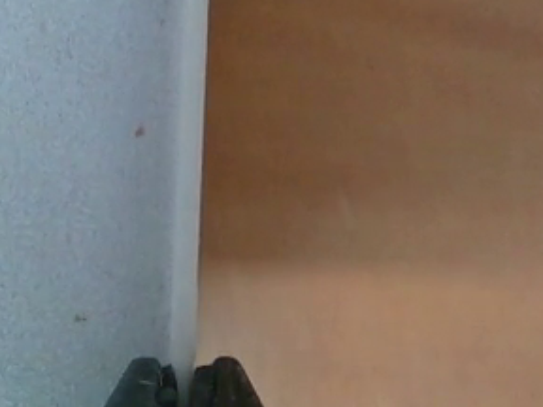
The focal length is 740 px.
**Question:** So which is further, point x=230, y=213 or point x=114, y=162?
**Answer:** point x=230, y=213

**Question:** So which is further, point x=168, y=304 or point x=417, y=317?
**Answer:** point x=417, y=317

**Question:** From the camera, how far is point x=236, y=10? Measure in cm. Leave out the unit.
**Answer:** 11.3

**Question:** Point x=168, y=304 is how far from point x=140, y=151? Measure in cm. Leave out the unit.
**Answer:** 2.1

**Question:** How far from the camera would you say point x=140, y=151 is? Measure in cm. Leave out the unit.
**Answer:** 9.3

